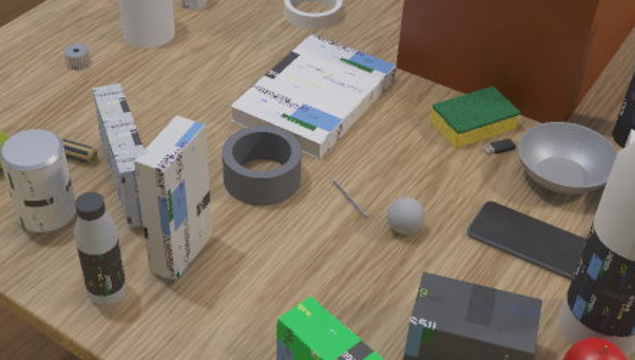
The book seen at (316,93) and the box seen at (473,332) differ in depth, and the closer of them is the box.
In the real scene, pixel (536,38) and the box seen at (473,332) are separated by 18.3 inches, point to point.
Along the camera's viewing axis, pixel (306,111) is 48.4 inches out.
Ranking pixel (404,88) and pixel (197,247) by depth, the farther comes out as pixel (404,88).
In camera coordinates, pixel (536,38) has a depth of 47.2 inches.
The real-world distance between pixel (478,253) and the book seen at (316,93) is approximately 13.2 inches.
